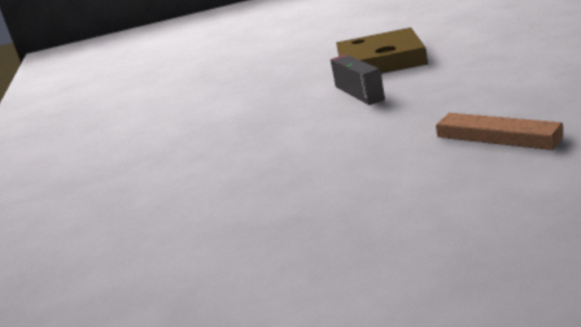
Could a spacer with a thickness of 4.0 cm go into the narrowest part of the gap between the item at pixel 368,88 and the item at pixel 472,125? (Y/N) Y
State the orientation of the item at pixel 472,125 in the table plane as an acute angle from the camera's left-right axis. 38 degrees
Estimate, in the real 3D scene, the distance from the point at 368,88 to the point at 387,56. 7.7 cm
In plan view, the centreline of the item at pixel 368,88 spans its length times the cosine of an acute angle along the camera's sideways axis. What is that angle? 68 degrees
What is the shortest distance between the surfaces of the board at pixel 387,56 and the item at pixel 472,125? 14.2 cm
